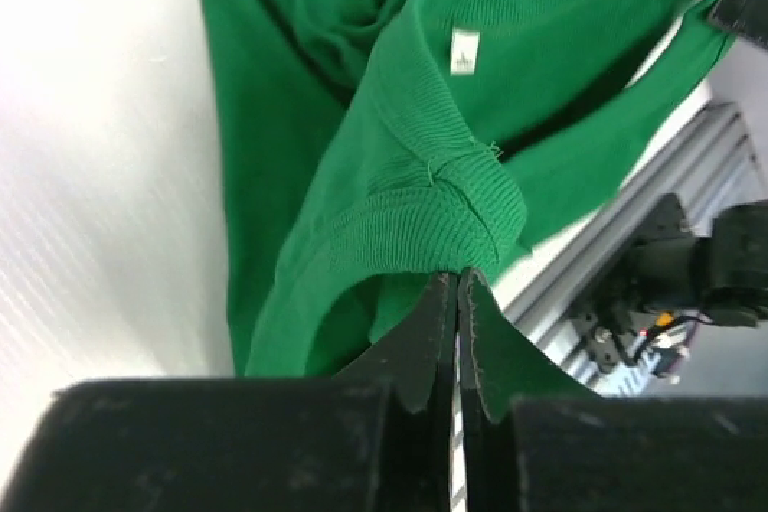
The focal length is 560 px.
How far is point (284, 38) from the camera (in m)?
0.29
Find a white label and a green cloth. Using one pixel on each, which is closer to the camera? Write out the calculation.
White label: pixel (464, 49), depth ≈ 22.1 cm
Green cloth: pixel (371, 179), depth ≈ 16.8 cm
Depths: 16.8 < 22.1
Closer: green cloth
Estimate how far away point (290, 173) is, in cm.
29.4
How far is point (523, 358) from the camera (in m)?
0.09
